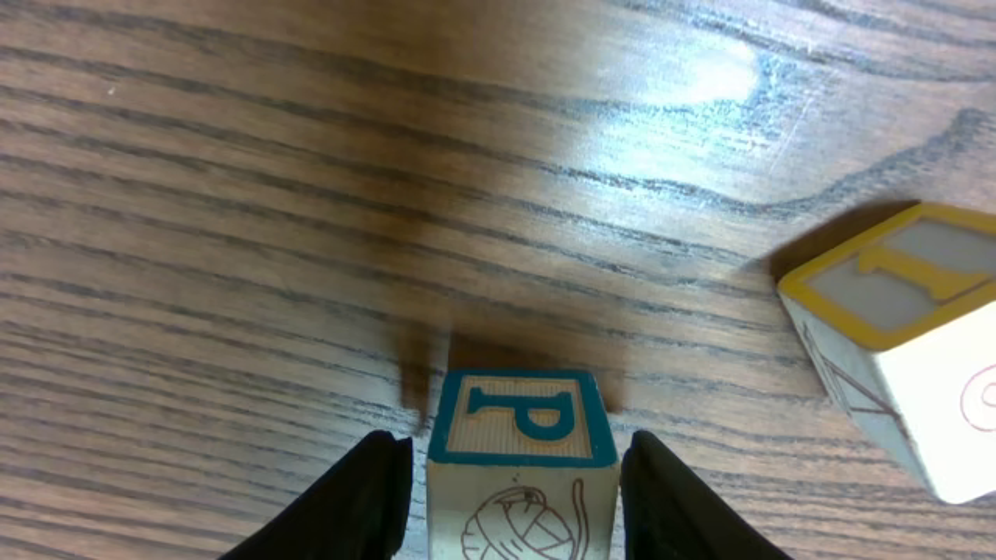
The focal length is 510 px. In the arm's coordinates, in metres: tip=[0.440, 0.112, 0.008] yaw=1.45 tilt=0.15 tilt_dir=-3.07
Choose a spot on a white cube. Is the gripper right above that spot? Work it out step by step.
White cube: at (523, 461)
Where the gripper would land: (495, 459)
Error right in the picture ≈ 0.005 m
Error up in the picture ≈ 0.011 m
Picture right, in the arm's axes = (cos(yaw), sin(yaw)) = (cos(1.45), sin(1.45)) = (0.121, 0.993)
Picture up, in the arm's axes = (-sin(yaw), cos(yaw)) = (-0.993, 0.121)
Move = error right × picture right + error up × picture up = 0.005 × (0.121, 0.993) + 0.011 × (-0.993, 0.121) = (-0.010, 0.006) m
Goal = tip + move = (0.440, 0.112) + (-0.010, 0.006) = (0.430, 0.118) m
Length of the move = √((-0.010)² + 0.006²) = 0.012 m
Lined up (within 0.02 m)? 0.012 < 0.02, so yes
